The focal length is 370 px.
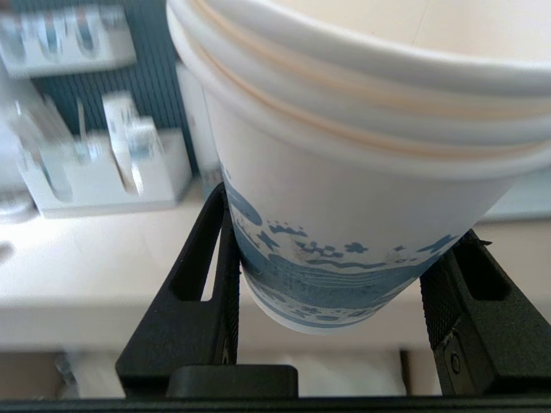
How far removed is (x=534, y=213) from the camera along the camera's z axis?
0.542m

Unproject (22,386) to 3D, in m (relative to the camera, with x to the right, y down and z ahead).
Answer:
(-0.517, 0.370, 0.791)

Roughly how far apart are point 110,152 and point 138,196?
9.8 cm

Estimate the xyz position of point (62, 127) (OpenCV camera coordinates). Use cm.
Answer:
(-44.4, -16.6, 80.4)

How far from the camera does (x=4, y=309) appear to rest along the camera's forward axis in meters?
0.543

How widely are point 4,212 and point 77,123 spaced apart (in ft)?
0.736

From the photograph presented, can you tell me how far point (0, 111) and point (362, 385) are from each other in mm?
845

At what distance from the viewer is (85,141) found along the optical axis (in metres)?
0.775

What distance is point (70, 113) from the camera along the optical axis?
31.67 inches

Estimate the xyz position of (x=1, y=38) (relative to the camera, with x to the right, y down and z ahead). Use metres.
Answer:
(-0.488, -0.300, 0.694)

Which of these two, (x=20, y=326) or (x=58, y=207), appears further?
(x=58, y=207)

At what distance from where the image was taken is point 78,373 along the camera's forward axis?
827 mm

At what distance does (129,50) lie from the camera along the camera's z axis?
0.715m

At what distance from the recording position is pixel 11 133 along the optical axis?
72.7 centimetres

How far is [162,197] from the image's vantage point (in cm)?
71.3

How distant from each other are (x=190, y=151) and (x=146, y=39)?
0.226 metres

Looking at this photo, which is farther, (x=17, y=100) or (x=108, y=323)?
(x=17, y=100)

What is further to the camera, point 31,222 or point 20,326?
point 31,222

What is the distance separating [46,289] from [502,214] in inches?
27.13

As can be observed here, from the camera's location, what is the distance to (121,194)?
0.712 metres

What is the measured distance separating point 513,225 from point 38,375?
3.217 feet
